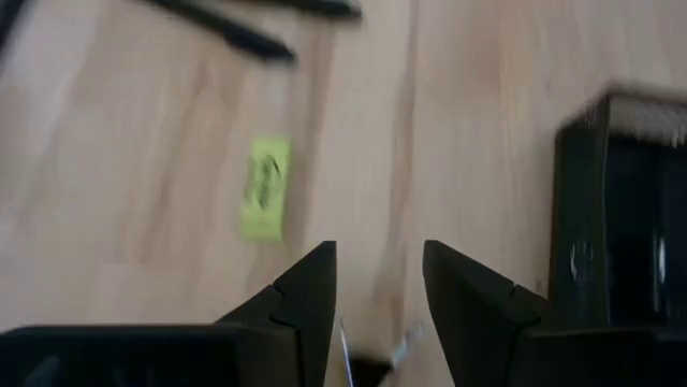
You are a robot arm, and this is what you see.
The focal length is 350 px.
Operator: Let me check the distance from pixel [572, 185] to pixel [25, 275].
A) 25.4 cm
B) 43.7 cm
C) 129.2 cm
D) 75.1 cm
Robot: A
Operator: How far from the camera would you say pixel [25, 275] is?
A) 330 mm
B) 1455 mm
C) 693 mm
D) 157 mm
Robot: D
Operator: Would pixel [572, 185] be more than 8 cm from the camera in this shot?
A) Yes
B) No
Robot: A
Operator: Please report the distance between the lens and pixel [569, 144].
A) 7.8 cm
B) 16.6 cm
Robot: B
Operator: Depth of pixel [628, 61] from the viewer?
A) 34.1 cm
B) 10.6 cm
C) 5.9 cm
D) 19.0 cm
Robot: D
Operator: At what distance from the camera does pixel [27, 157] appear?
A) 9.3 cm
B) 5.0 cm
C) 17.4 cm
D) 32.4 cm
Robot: C
